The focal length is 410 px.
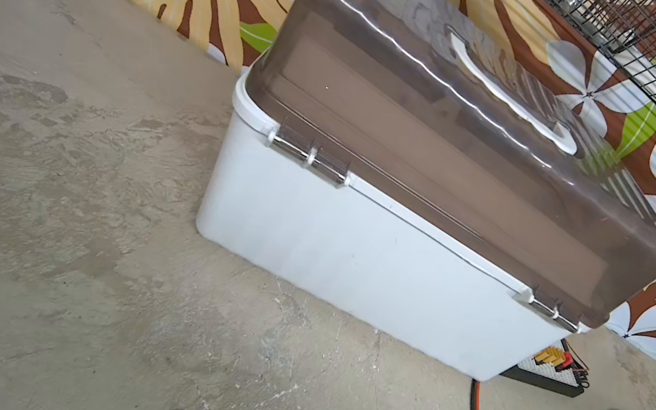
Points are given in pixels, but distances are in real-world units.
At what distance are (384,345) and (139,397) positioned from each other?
196 millimetres

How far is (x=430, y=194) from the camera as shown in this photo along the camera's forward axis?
26.9 cm

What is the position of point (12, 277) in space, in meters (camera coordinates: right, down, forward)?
(-0.182, 0.040, 0.276)

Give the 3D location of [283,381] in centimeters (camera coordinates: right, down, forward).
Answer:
(-3.0, 12.1, 31.0)

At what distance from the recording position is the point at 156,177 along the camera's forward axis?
1.209ft

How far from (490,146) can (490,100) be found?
1.02 inches

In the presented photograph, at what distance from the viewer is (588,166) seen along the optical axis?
0.263 meters

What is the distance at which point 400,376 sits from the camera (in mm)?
359

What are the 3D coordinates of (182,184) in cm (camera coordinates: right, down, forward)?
(-12.0, -1.6, 37.7)

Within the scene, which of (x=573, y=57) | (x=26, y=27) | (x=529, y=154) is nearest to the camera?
(x=529, y=154)

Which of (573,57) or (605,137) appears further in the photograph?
(605,137)

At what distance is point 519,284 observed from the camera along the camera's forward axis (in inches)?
11.32

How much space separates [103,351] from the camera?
0.271 metres

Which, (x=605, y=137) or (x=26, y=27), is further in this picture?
(x=605, y=137)

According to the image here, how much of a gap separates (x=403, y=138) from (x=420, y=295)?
0.134m

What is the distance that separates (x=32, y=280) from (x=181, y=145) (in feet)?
0.530

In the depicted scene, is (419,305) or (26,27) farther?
(26,27)

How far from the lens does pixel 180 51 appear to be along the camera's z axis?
494 millimetres

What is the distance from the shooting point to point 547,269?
282 millimetres

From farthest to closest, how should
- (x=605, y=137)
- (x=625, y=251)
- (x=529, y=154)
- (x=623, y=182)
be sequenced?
(x=605, y=137) > (x=623, y=182) > (x=625, y=251) > (x=529, y=154)

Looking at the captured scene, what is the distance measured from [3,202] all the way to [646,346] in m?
0.890

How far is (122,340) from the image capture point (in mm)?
280

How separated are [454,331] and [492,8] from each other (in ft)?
1.092
